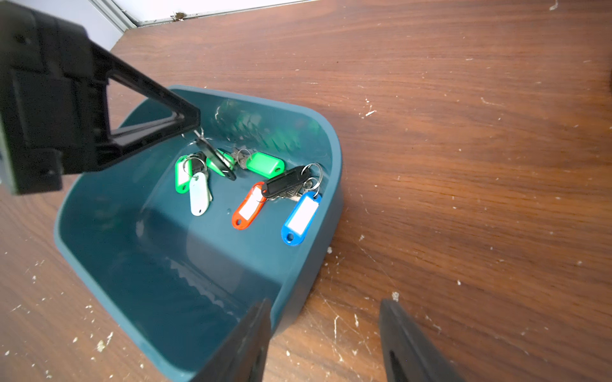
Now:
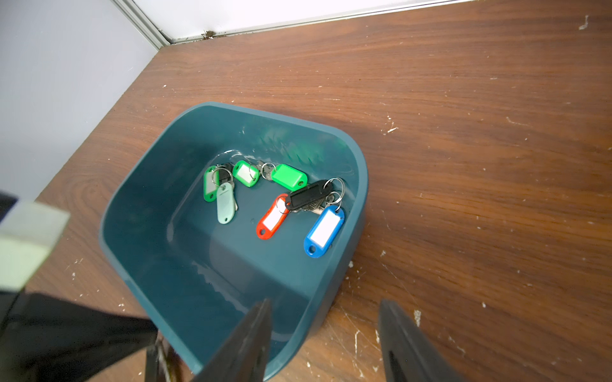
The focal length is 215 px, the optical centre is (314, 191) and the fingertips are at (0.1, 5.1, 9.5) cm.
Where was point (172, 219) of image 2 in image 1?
[141, 213]
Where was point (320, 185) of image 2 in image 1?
[297, 171]
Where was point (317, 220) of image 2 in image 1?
[294, 207]
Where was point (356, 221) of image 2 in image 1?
[329, 204]
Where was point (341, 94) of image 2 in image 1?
[319, 77]
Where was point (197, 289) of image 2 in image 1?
[171, 285]
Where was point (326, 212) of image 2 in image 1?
[304, 199]
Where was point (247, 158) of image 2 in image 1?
[222, 146]
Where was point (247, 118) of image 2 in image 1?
[218, 103]
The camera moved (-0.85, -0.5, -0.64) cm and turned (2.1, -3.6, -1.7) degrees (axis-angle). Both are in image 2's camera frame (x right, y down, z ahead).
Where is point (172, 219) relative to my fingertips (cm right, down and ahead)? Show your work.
In image 1: (141, 213)
Lens distortion: small
Without the rotation = (141, 213) rotated by (-2.1, 3.6, 1.7) degrees = (161, 215)
Parallax in x = 161 - 172 = -11 px
Pixels from centre = 161 - 314 = -153 px
Depth = (focal length × move right - pixels from centre × move ahead) / parallax = (215 × (-0.85) - (-153) × (-0.64)) / (-11) = (-182.75 - 97.92) / (-11) = -280.67 / (-11) = 25.5 cm
Right of the camera ≈ -16.9 cm
Down from the camera ≈ 3.1 cm
Offset = (right, down, depth) - fingertips = (-16.9, 3.1, 25.5) - (0.1, 5.1, 9.5) = (-17.0, -2.0, 16.0) cm
Between the fingers? no
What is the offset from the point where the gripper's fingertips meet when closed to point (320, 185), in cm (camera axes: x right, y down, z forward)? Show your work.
In image 1: (297, 171)
Lens distortion: small
Without the rotation = (297, 171) rotated by (-2.1, 3.6, 1.7) degrees = (311, 179)
Parallax in x = 311 - 320 = -9 px, too small to triangulate
Depth by eye ≈ 21.1 cm
Right of the camera = (x - centre x) × depth / focal length = (320 - 314) × 21.1 / 215 = 0.6 cm
Down from the camera = (y - centre y) × depth / focal length = (185 - 191) × 21.1 / 215 = -0.6 cm
Offset = (right, down, depth) - fingertips = (0.6, -0.6, 21.1) - (0.1, 5.1, 9.5) = (0.5, -5.7, 11.6) cm
Between the fingers? no
